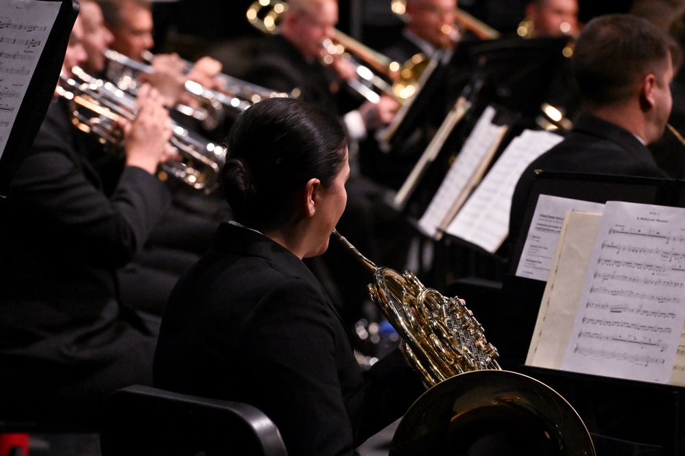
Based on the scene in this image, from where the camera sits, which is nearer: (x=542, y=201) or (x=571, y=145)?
(x=542, y=201)

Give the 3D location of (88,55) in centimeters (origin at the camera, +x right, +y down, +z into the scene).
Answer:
(-92, -62, 572)

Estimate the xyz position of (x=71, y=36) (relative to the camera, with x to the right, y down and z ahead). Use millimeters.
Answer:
(-838, -592, 4902)

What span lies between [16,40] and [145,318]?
148cm

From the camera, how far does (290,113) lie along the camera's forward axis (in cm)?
292

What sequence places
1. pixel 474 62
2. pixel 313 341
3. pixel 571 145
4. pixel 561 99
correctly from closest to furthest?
1. pixel 313 341
2. pixel 571 145
3. pixel 474 62
4. pixel 561 99

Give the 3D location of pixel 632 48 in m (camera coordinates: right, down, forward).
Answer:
(0.82, -0.51, 4.50)

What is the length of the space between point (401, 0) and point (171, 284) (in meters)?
6.41

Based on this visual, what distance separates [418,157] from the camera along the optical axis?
31.4 ft

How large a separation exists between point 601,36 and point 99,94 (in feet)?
5.45

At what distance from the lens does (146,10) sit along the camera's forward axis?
6.66 metres

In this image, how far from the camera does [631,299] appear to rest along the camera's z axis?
330 centimetres

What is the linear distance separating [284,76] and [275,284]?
6320mm

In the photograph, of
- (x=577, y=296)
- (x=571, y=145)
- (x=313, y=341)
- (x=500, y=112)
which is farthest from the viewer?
(x=500, y=112)

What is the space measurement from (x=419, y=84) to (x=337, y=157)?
470cm

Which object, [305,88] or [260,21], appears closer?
[305,88]

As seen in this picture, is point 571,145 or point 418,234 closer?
point 571,145

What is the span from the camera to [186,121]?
7.13m

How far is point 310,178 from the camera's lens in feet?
9.61

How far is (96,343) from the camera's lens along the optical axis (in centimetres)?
408

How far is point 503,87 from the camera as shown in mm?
7453

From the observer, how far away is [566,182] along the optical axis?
377 cm

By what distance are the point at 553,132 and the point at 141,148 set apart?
1487 mm
